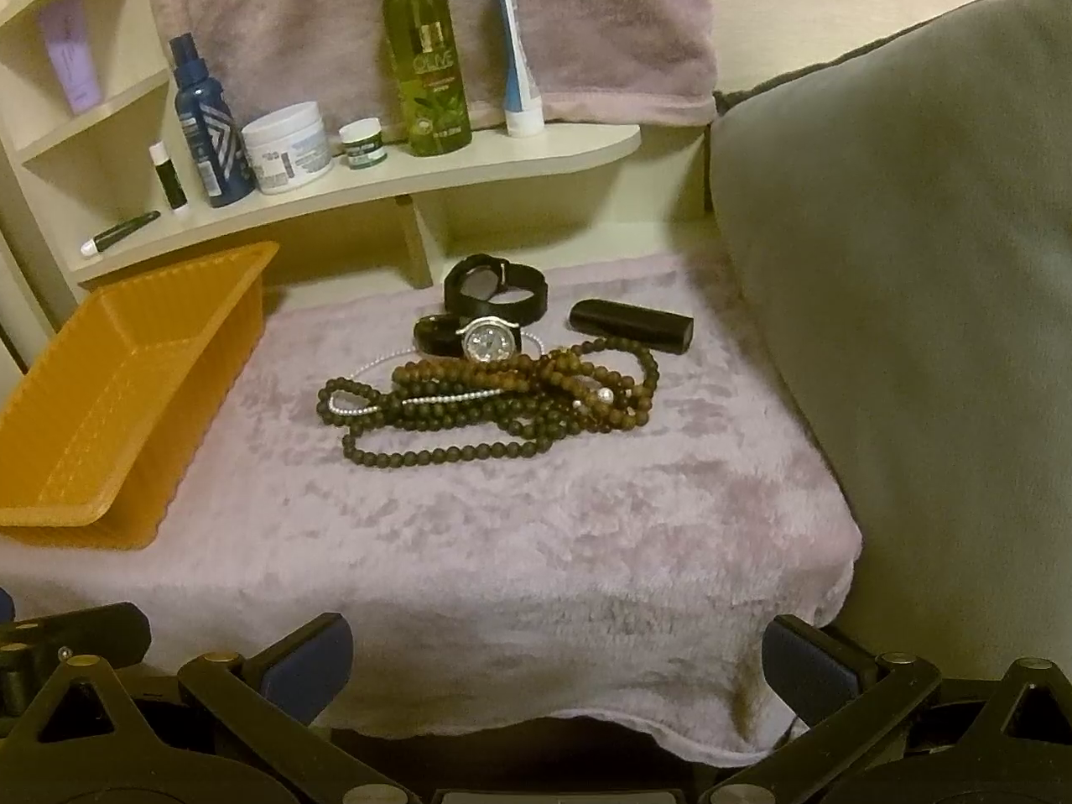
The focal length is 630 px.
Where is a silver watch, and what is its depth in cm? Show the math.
Position in the image: (491, 341)
Edges: (461, 340), (520, 337)
Size in the image = sqrt((520 - 461)**2 + (340 - 337)**2) = 59 px
Actual size ~ 3.6 cm
Depth = focal length * actual size / size in the image = 630 * 3.6 / 59 = 38.4 cm
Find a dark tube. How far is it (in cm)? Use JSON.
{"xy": [632, 324], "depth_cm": 38.1}
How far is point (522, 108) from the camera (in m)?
0.402
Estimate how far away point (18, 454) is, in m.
0.355
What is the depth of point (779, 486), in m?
0.301
